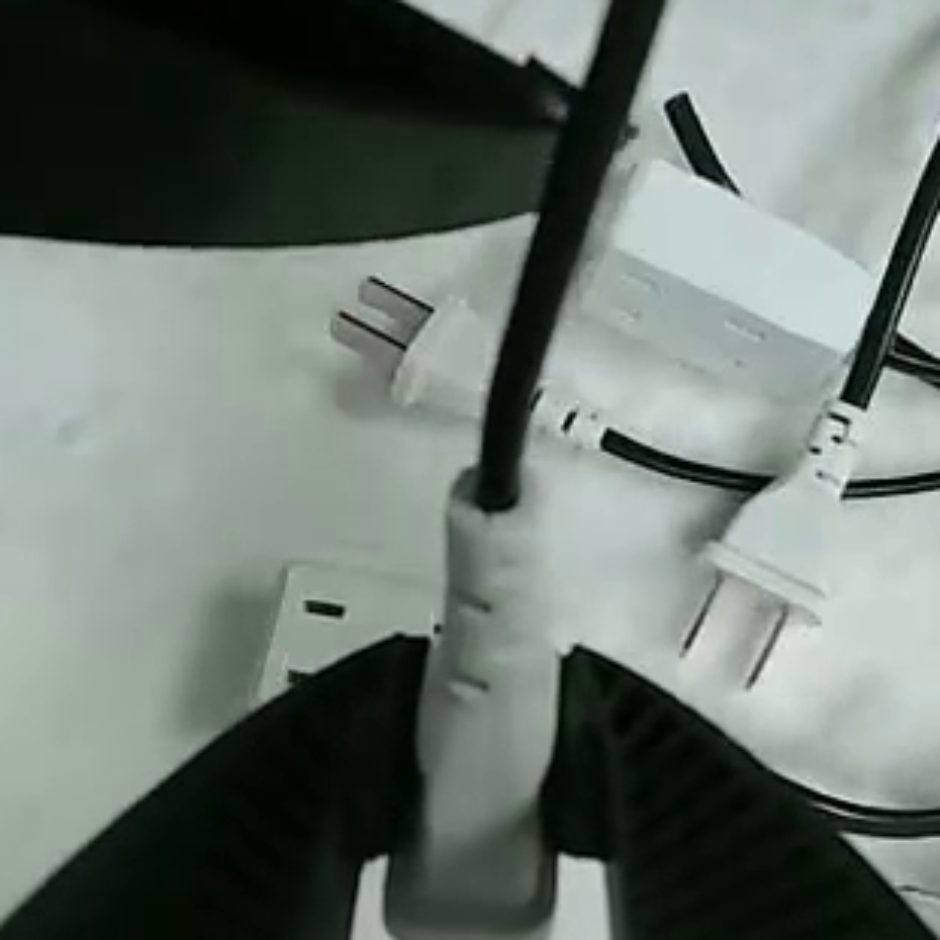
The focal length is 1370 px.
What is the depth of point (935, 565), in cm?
24.6
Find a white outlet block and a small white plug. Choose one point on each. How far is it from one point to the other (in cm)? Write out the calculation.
White outlet block: pixel (338, 611), depth ≈ 23.7 cm
Small white plug: pixel (777, 547), depth ≈ 23.4 cm
Offset across the image ≈ 7.6 cm
Depth offset = 23.7 - 23.4 = 0.3 cm
Total distance = √(offset across the image² + depth offset²) = √(7.6² + 0.3²) = 7.6 cm
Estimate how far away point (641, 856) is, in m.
0.105
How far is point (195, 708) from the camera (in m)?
0.234
